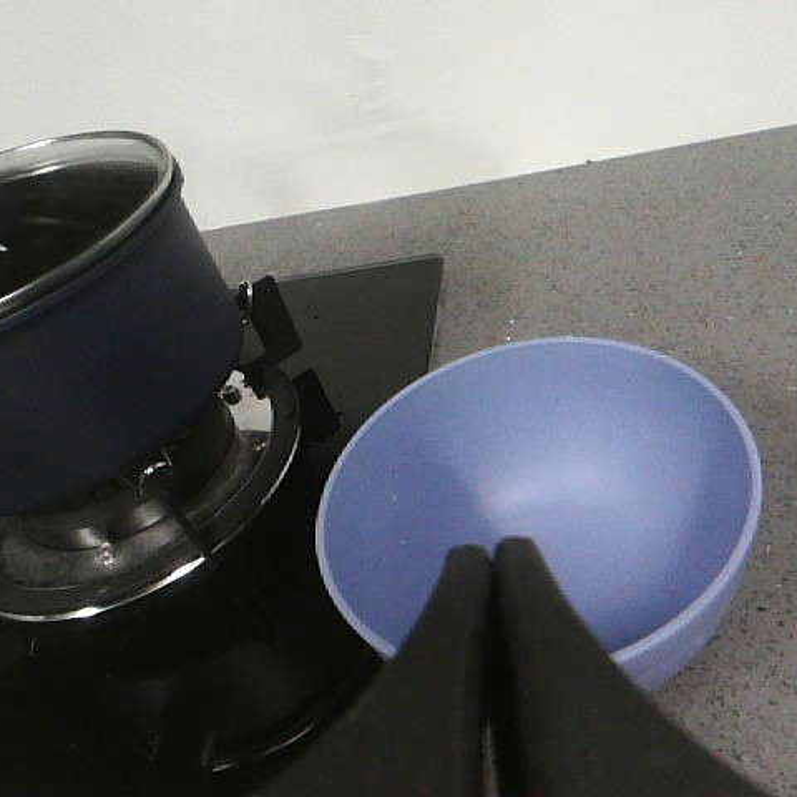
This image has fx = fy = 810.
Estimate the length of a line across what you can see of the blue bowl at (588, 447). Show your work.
Physical size ≈ 14.7 cm
Edges: (329, 478), (754, 529)
Size in pixels = sqrt((754 - 329)^2 + (529 - 478)^2) = 428 px
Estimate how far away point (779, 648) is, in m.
0.289
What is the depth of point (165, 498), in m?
0.346
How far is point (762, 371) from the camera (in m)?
0.398
